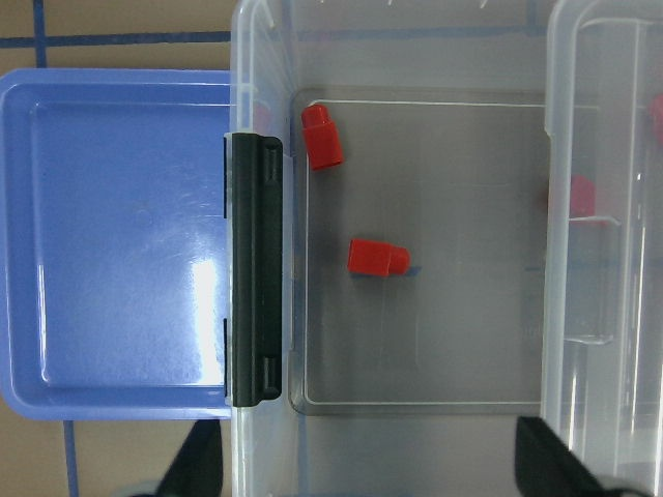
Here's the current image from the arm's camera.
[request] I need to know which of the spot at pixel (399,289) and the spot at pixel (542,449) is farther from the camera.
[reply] spot at pixel (399,289)
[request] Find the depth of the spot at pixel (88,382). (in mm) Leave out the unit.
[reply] 484
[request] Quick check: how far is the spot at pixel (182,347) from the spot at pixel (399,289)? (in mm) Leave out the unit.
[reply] 227
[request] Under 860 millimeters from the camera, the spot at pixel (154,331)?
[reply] yes
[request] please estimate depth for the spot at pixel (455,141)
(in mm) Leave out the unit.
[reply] 478
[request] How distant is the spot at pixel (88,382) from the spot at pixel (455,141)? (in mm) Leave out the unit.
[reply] 442
